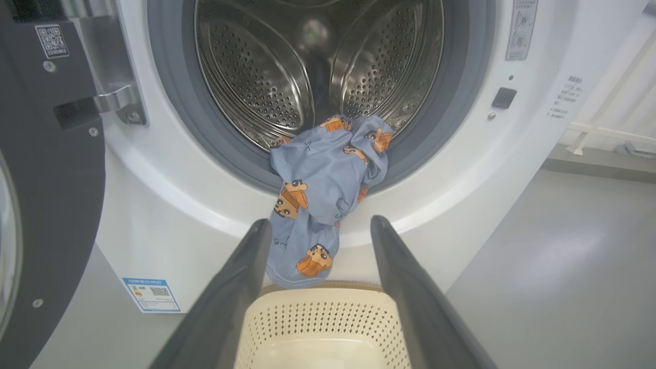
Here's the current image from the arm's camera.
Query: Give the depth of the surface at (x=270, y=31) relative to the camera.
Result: Approximately 517 mm.
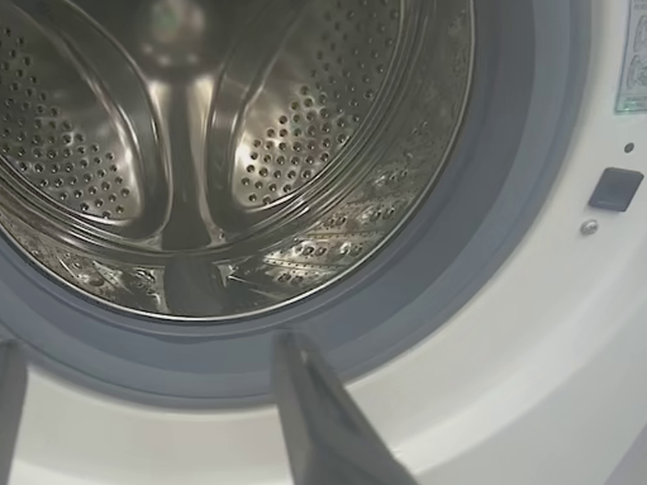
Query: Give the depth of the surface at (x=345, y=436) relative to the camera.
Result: Approximately 82 mm.
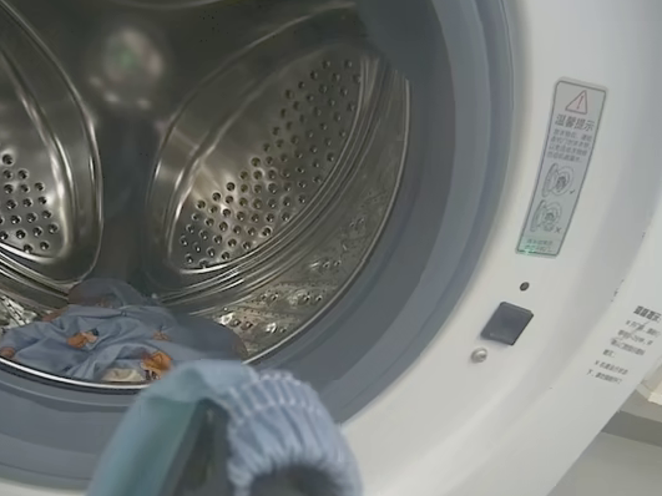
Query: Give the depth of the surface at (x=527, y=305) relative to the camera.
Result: Approximately 334 mm.
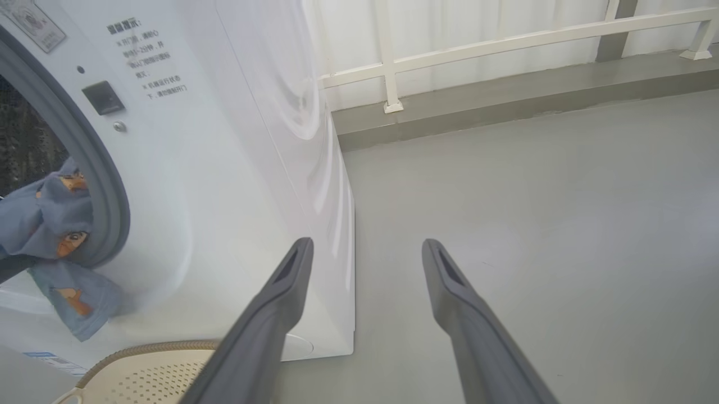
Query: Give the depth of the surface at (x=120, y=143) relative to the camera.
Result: Approximately 226 mm.
